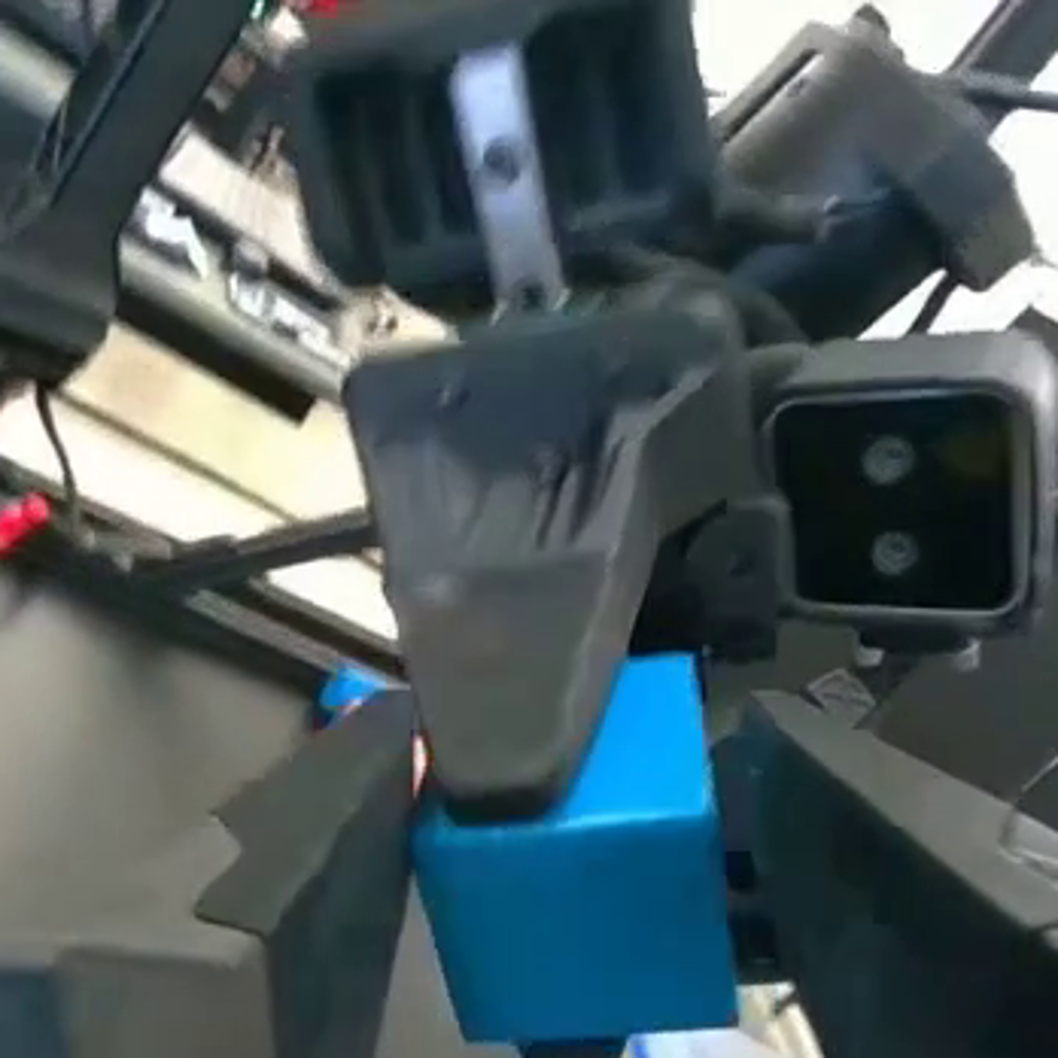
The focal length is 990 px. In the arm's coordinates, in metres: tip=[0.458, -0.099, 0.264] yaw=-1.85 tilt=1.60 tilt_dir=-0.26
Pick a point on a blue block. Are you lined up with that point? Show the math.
Blue block: at (576, 898)
Going straight down, the gripper lands at: (583, 729)
Offset right in the picture ~ 0.002 m
Offset up in the picture ~ -0.019 m
Picture right, in the arm's axes = (cos(yaw), sin(yaw)) = (cos(-1.85), sin(-1.85)) = (-0.276, -0.961)
Picture up, in the arm's axes = (-sin(yaw), cos(yaw)) = (0.961, -0.276)
Move = offset right * picture right + offset up * picture up = 0.002 * (-0.276, -0.961) + (-0.019) * (0.961, -0.276) = (-0.019, 0.003) m
New position = tip + move = (0.458, -0.099) + (-0.019, 0.003) = (0.439, -0.096) m
Distance to move = sqrt((-0.019)**2 + 0.003**2) = 0.019 m
Lined up (within 0.02 m)? 0.019 < 0.02, so yes
